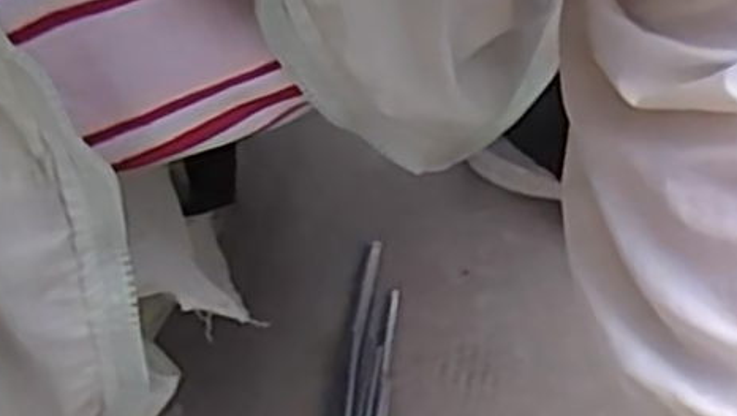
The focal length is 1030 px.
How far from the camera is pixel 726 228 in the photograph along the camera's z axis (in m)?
0.307

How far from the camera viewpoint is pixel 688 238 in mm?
314

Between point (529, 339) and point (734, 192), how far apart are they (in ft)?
1.187

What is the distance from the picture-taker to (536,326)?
665 mm

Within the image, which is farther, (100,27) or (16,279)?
(16,279)

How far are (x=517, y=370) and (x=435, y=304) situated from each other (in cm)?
6.9

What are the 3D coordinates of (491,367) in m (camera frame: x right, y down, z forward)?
(0.077, 0.100, 0.640)

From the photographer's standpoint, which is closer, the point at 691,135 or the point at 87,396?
the point at 691,135

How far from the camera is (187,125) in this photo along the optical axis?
0.302 m

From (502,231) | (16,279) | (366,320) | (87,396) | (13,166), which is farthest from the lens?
(502,231)

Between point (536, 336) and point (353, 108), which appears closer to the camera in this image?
point (353, 108)

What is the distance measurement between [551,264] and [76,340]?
0.431 m

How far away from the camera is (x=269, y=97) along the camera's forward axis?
30.8 cm

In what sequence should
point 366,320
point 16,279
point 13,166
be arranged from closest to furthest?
1. point 13,166
2. point 16,279
3. point 366,320

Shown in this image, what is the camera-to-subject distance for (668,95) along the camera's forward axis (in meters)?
0.306

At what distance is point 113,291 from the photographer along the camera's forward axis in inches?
12.27

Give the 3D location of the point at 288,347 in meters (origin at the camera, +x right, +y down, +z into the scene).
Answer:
(-0.050, 0.088, 0.654)

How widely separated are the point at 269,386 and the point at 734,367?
38.3cm

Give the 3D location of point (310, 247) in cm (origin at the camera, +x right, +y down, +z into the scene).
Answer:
(-3.9, 2.7, 69.9)

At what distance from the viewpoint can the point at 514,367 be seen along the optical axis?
0.642m

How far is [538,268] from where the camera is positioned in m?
0.696

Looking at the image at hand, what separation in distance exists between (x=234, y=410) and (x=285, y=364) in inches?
1.66

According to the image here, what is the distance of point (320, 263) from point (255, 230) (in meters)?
0.052
